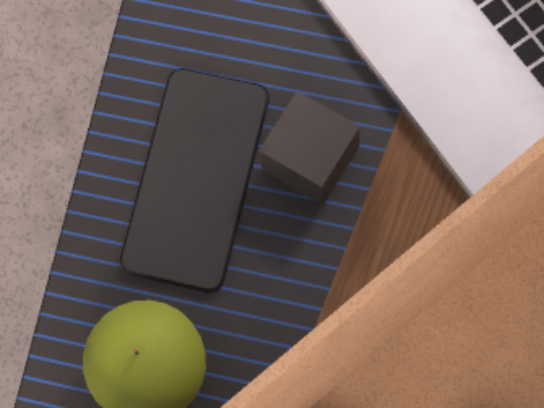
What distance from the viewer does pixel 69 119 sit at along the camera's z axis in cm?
206.0

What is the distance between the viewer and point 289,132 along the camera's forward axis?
107.4cm

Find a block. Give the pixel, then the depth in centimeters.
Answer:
[309, 147], 107.1 centimeters

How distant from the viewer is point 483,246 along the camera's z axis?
3.376 ft

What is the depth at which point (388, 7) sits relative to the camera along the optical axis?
3.717ft

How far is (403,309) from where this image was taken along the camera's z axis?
1005mm

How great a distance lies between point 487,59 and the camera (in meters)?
1.120

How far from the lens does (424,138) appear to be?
1113 mm

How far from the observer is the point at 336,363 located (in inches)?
38.87
